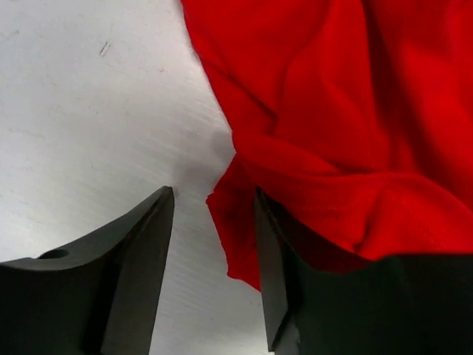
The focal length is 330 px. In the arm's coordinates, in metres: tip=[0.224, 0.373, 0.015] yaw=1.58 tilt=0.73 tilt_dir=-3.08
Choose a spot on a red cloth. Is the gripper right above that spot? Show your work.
Red cloth: pixel (350, 60)
Spot straight below the gripper: (213, 196)
Offset right in the picture: about 0.057 m
Offset up in the picture: about 0.058 m
Picture right, in the arm's axes = (cos(yaw), sin(yaw)) = (cos(1.58), sin(1.58)) = (-0.009, 1.000)
Picture up, in the arm's axes = (-sin(yaw), cos(yaw)) = (-1.000, -0.009)
Move = offset right * picture right + offset up * picture up = 0.057 * (-0.009, 1.000) + 0.058 * (-1.000, -0.009) = (-0.059, 0.056) m
Target = tip + move = (0.224, 0.373) + (-0.059, 0.056) = (0.165, 0.429) m
Length of the move = sqrt((-0.059)^2 + 0.056^2) = 0.081 m
Lined up (within 0.02 m)? 0.081 >= 0.02, so no
